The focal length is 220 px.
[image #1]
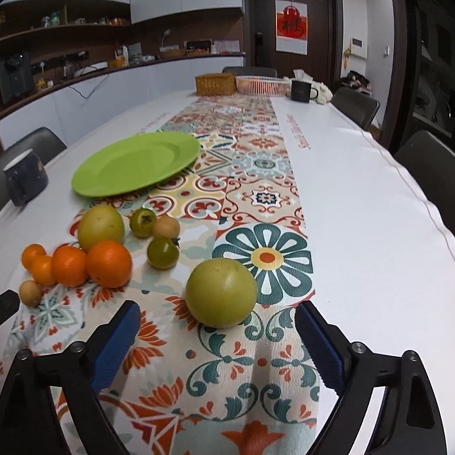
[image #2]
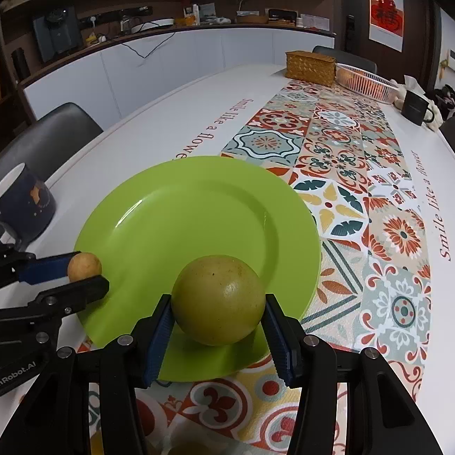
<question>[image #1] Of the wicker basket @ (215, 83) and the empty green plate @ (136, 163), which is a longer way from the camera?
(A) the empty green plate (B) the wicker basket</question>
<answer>B</answer>
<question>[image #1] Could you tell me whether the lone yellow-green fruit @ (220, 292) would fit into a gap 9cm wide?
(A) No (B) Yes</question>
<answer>B</answer>
